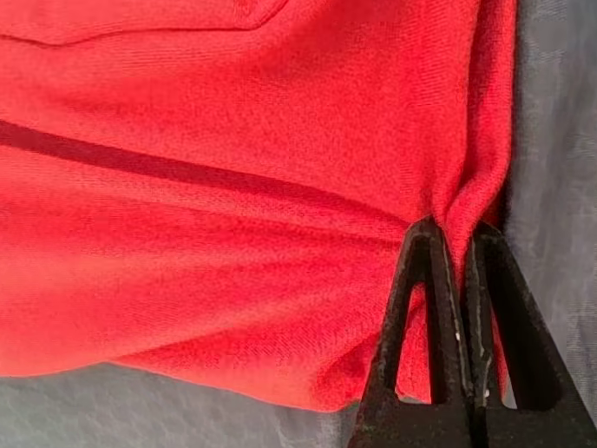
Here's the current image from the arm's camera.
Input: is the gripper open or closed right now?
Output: it's closed, with a bit of fabric pinched between the fingers.
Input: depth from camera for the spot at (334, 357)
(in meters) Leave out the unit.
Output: 0.135
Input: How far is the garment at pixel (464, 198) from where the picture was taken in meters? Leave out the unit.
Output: 0.116
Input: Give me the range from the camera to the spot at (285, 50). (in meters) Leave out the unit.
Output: 0.125
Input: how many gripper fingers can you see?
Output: there are two gripper fingers.
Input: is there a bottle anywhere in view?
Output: no, there's no bottle.
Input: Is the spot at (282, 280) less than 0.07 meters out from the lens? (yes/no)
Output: No
